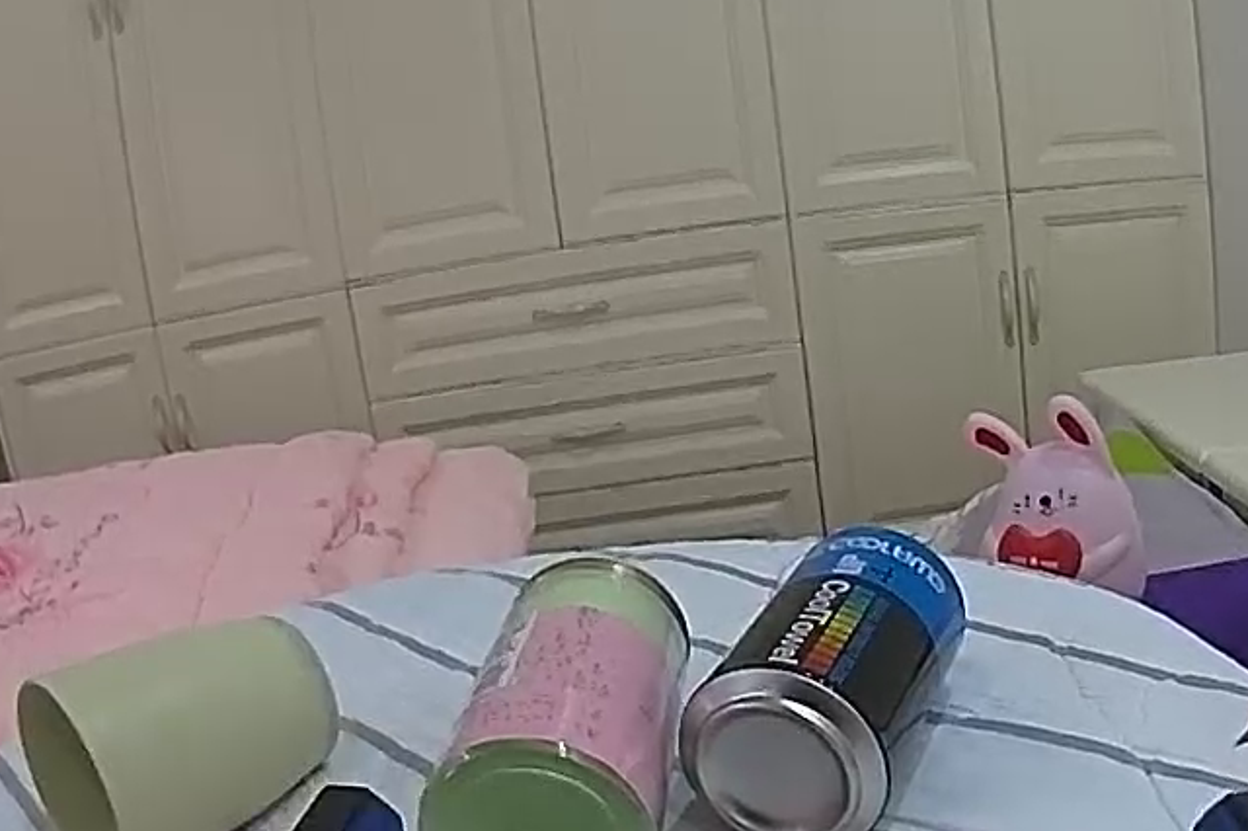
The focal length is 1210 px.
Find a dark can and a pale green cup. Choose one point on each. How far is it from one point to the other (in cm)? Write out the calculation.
Dark can: at (808, 703), depth ≈ 33.1 cm
Pale green cup: at (156, 746), depth ≈ 34.3 cm
Gap in the image plane ≈ 20.9 cm
Depth gap = 34.3 − 33.1 = 1.2 cm
Distance = √(gap in the image plane² + depth gap²) = √(20.9² + 1.2²) = 20.9 cm
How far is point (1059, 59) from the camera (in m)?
2.012
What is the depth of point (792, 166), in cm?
202.8
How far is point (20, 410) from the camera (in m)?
1.990
